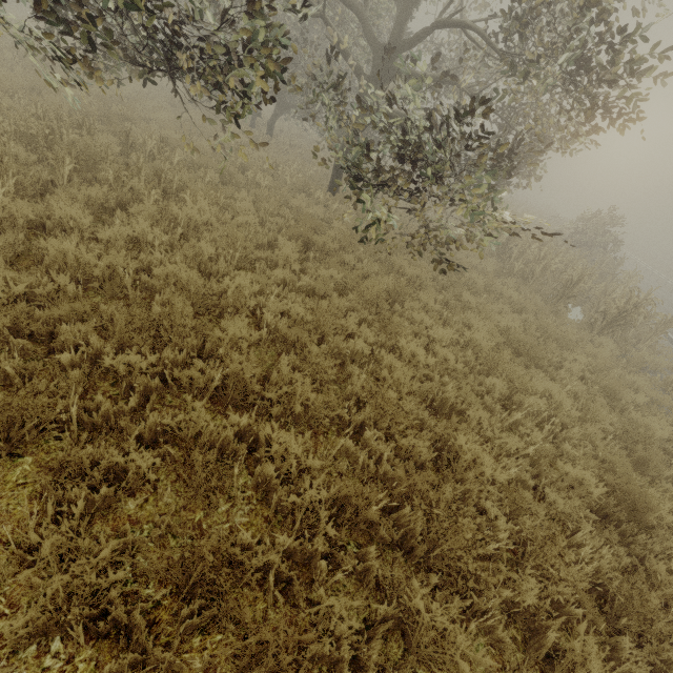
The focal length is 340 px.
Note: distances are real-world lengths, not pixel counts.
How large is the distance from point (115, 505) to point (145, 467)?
1.37 ft

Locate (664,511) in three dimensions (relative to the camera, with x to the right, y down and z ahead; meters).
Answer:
(4.26, 2.28, 4.38)

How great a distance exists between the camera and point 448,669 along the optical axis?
107 inches

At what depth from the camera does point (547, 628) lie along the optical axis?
2967mm

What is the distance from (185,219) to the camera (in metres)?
6.28

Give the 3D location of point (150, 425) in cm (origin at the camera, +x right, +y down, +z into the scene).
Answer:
(-169, 81, 307)

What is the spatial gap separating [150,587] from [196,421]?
128 cm

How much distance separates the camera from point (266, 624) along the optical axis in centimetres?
249

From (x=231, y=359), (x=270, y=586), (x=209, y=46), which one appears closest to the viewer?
(x=270, y=586)

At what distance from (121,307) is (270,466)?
3.06 m

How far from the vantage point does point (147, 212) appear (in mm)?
5703

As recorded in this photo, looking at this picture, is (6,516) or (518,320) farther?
(518,320)

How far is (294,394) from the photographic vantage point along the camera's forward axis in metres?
4.12

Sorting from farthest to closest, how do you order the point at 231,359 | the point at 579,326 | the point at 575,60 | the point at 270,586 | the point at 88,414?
the point at 579,326, the point at 575,60, the point at 231,359, the point at 88,414, the point at 270,586

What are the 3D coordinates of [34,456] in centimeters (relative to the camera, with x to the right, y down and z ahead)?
(-253, 101, 282)

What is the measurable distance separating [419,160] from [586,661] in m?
7.15

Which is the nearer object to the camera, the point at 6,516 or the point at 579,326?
the point at 6,516

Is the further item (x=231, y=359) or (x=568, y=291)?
(x=568, y=291)

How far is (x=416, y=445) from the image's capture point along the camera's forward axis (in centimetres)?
396

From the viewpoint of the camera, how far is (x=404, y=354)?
5398 mm

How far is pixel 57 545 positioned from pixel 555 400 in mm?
6838

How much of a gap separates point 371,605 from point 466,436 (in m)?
2.15
